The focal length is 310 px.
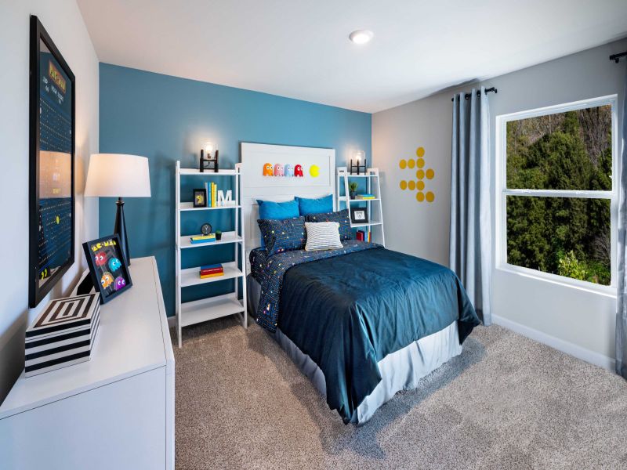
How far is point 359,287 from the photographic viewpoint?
2.16 meters

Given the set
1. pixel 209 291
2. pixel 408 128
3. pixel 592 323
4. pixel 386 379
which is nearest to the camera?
pixel 386 379

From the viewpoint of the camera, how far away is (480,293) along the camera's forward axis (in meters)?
3.28

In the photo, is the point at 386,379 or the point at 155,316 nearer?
the point at 155,316

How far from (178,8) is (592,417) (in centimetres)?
366

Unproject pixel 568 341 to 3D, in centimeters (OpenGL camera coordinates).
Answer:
(224, -93, -271)

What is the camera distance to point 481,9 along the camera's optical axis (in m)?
1.95

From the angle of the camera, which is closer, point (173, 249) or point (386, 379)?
point (386, 379)

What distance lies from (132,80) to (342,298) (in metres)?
2.80

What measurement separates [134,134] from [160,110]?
0.35 m

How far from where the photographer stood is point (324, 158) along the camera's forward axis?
163 inches

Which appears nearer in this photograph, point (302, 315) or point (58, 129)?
point (58, 129)

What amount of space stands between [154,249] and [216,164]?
3.49 feet

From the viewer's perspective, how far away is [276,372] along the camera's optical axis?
2.42m

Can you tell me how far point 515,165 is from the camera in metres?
3.15

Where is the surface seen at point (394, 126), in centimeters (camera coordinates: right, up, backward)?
(112, 150, -427)

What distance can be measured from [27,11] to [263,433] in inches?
87.5

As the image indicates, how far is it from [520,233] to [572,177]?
68cm

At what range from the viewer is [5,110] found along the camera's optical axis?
36.3 inches

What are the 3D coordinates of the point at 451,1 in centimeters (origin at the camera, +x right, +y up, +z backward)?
(83, 141, -186)

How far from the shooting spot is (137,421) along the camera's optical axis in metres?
0.95

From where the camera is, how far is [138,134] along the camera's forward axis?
2.95m

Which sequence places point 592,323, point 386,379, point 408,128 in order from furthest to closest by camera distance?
point 408,128 > point 592,323 > point 386,379
